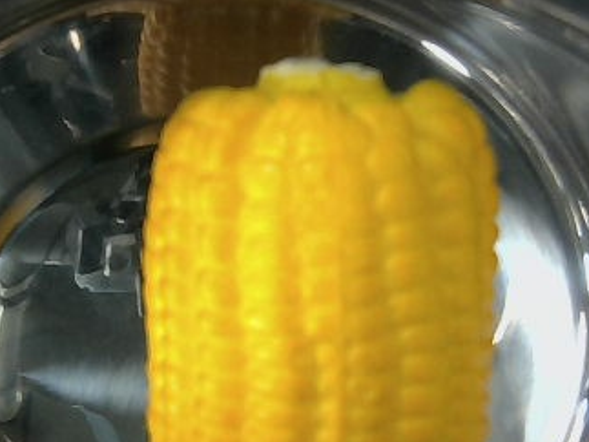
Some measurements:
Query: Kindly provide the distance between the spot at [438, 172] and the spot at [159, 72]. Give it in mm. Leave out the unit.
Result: 76
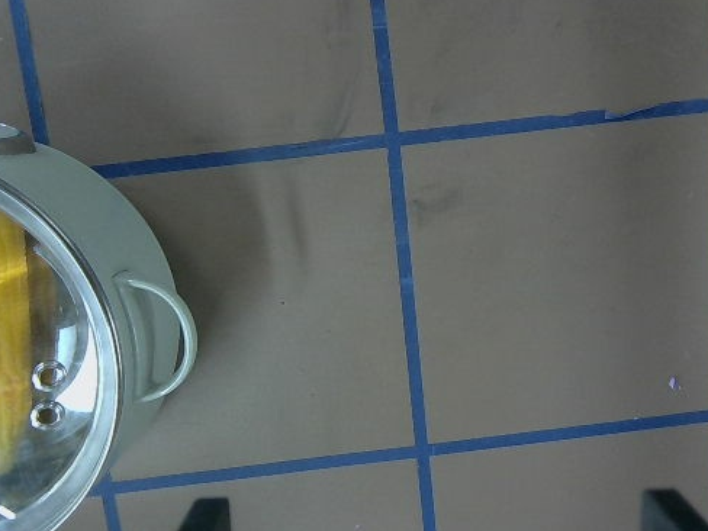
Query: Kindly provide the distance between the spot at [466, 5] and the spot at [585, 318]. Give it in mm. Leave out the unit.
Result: 244
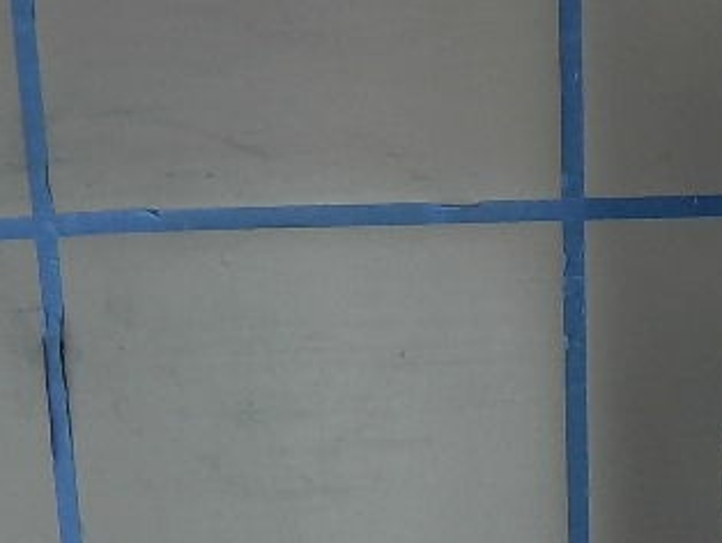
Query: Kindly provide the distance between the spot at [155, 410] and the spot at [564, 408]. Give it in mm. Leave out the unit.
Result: 190
